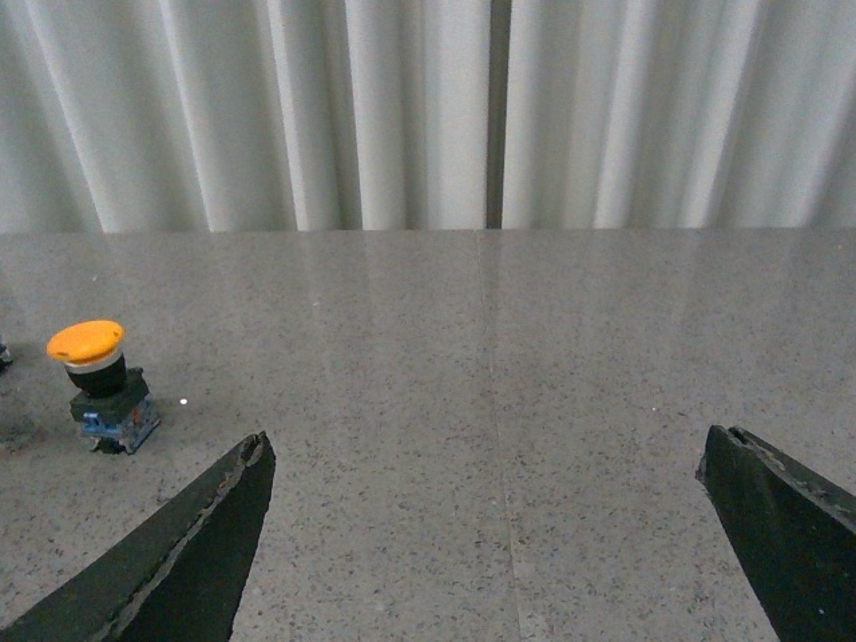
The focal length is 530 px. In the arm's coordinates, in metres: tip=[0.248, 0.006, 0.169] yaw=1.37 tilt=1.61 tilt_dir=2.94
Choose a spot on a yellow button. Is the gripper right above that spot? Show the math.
Yellow button: at (96, 381)
Going straight down, the gripper lands: below the image
Error right in the image: about -0.203 m
Error up in the image: about 0.175 m
Image right, in the arm's axes = (cos(yaw), sin(yaw)) = (cos(1.37), sin(1.37)) = (0.199, 0.980)
Image up, in the arm's axes = (-sin(yaw), cos(yaw)) = (-0.980, 0.199)
Move = error right * image right + error up * image up = -0.203 * (0.199, 0.980) + 0.175 * (-0.980, 0.199) = (-0.212, -0.164) m
New position = tip + move = (0.248, 0.006) + (-0.212, -0.164) = (0.036, -0.158) m
Length of the move = sqrt((-0.212)^2 + (-0.164)^2) = 0.268 m
Lined up (within 0.02 m)? 0.268 >= 0.02, so no
